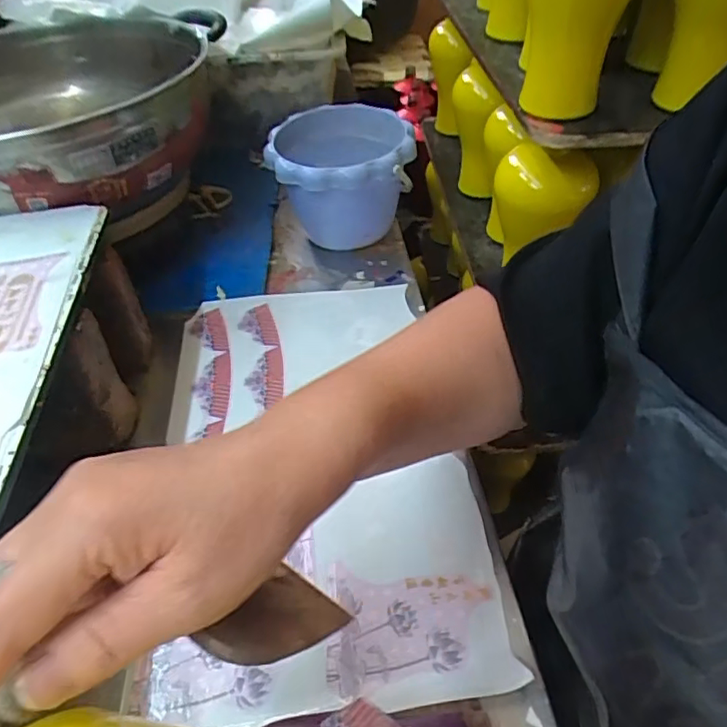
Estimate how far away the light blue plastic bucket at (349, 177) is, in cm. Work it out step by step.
Endpoints: (263, 155), (416, 155)
True size ≈ 18.0 cm
Size in pixels = 416 - 263 = 153 px
Focal length ≈ 570 px
Depth = focal length × true size / size in pixels = 570 × 18.0 / 153 = 67.1 cm
